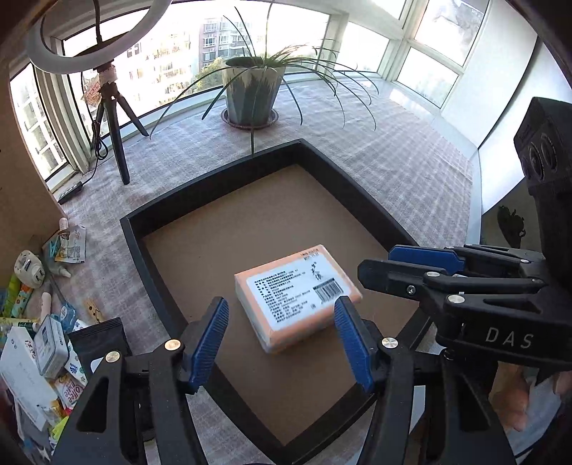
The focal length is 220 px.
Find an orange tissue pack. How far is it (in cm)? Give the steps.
Position in the image: (296, 293)
Opposite edges: (281, 258), (316, 330)
Apparent size = sqrt((316 - 281)^2 + (330 - 258)^2) = 80 px
Real size: about 8.2 cm
Depth = focal length * real size / apparent size = 220 * 8.2 / 80 = 22.5 cm
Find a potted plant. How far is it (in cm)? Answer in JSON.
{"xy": [250, 93], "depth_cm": 36.2}
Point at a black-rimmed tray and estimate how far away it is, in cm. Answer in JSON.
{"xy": [222, 179], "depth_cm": 30.7}
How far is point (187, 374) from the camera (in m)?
0.061
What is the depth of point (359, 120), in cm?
56.5
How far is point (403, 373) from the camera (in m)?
0.057
